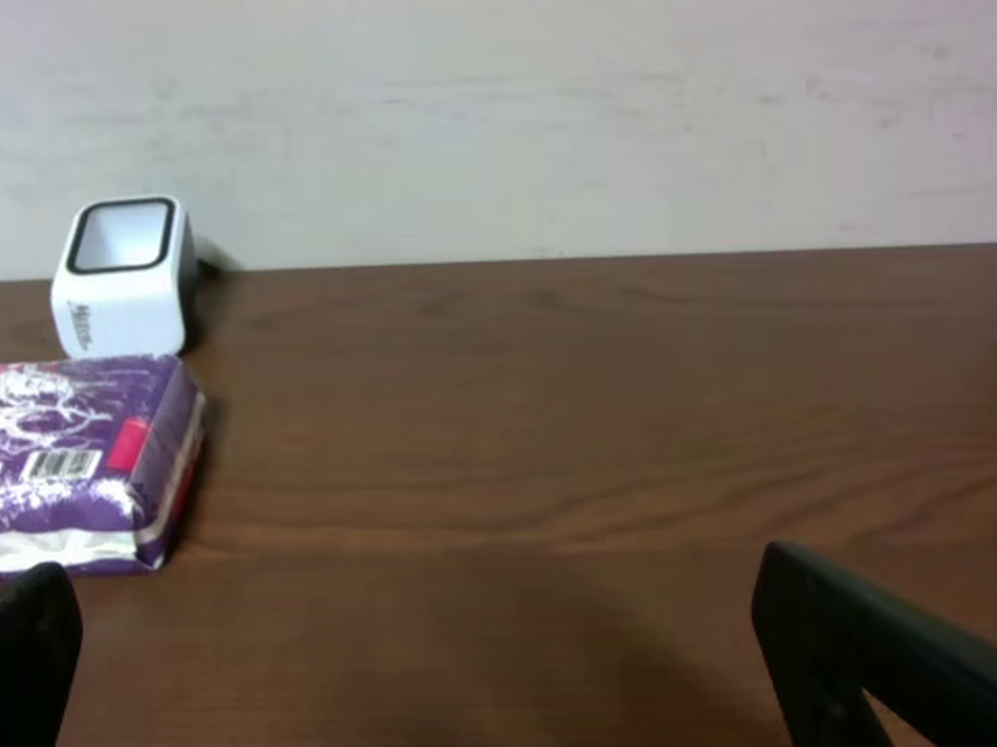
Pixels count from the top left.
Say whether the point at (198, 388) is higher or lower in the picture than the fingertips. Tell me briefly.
In the picture, the point at (198, 388) appears higher than the fingertips.
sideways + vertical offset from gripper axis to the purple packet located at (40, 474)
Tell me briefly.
Shift 0.160 meters left and 0.093 meters down.
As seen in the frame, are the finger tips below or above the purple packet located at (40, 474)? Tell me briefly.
In the frame, the finger tips are below the purple packet located at (40, 474).
